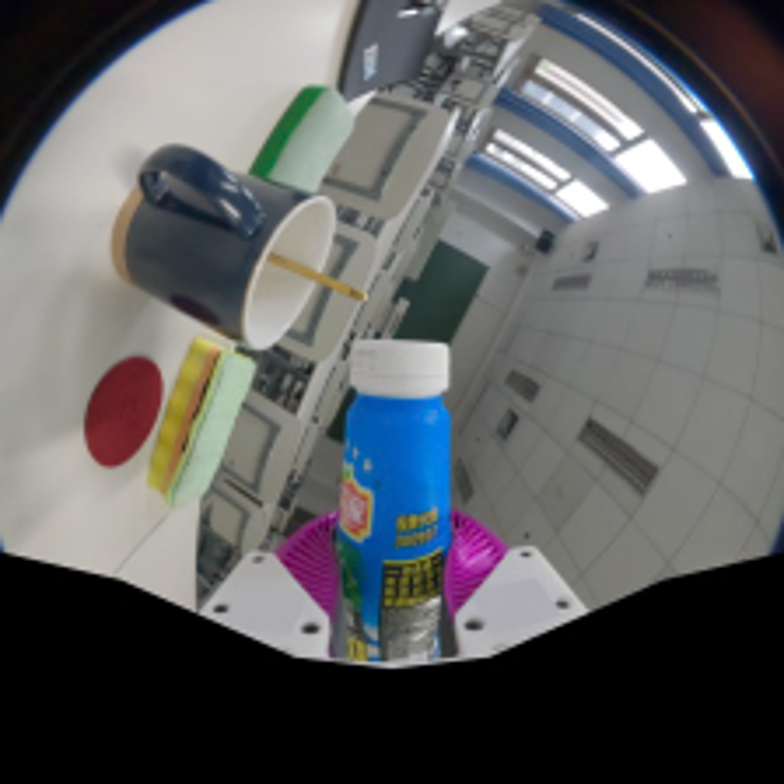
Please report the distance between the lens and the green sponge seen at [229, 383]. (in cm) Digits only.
25.2
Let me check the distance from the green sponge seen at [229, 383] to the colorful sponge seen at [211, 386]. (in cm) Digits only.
2.4
